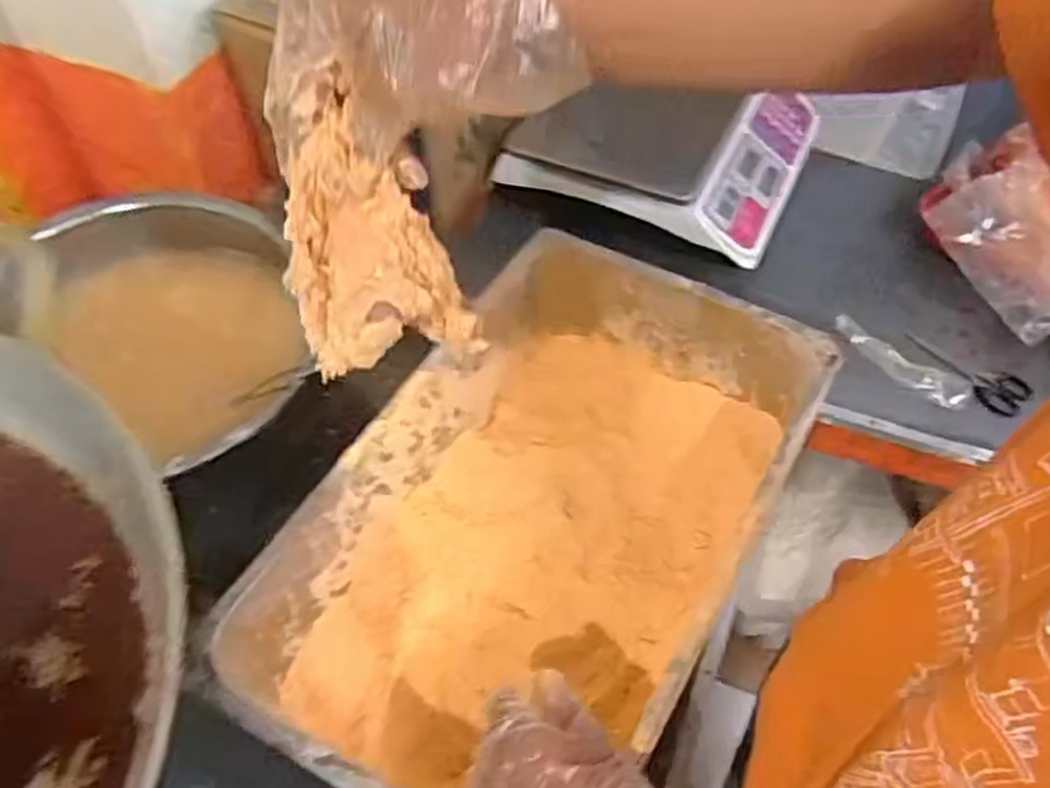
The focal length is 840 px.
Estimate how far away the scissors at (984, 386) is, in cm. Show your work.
Edges: (908, 339), (1032, 389)
Physical size across the view ≈ 15.2 cm
Size in pixels = √((1032 − 908)² + (389 − 339)²) = 134 px
Distance = focal length × physical size ÷ size in pixels = 840 × 15.2 ÷ 134 = 95.3 cm
